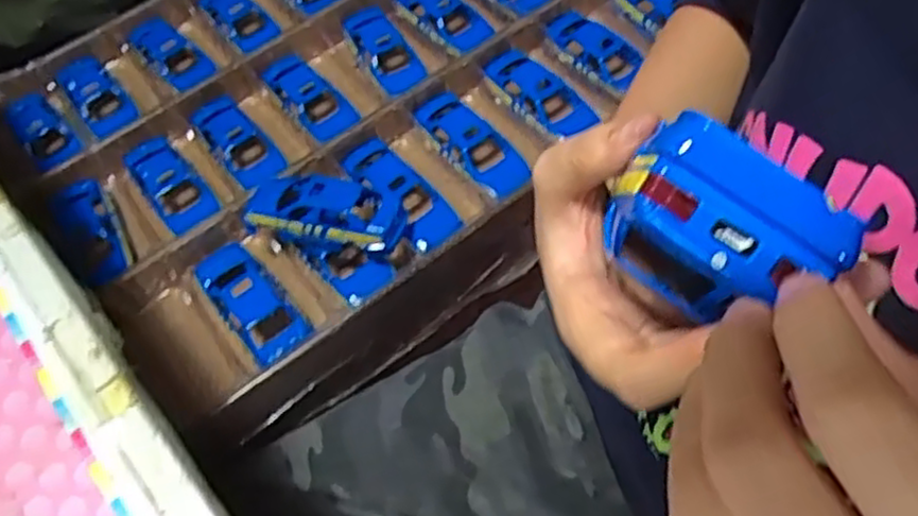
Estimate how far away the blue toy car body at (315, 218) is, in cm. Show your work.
Edge pixels: (249, 197), (404, 229)
Real span ≈ 12.8 cm
Span in pixels = sqrt((404 - 249)^2 + (229 - 197)^2) = 158 px
Focal length ≈ 750 px
Depth = focal length * real span / span in pixels = 750 * 12.8 / 158 = 60.8 cm
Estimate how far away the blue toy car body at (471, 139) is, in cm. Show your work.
Edge pixels: (423, 102), (523, 188)
Real span ≈ 11.8 cm
Span in pixels = sqrt((523 - 423)^2 + (188 - 102)^2) = 132 px
Depth = focal length * real span / span in pixels = 750 * 11.8 / 132 = 67.0 cm
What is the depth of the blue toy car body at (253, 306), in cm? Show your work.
Edge pixels: (213, 252), (290, 353)
Real span ≈ 10.2 cm
Span in pixels = sqrt((290 - 213)^2 + (353 - 252)^2) = 127 px
Depth = focal length * real span / span in pixels = 750 * 10.2 / 127 = 60.2 cm
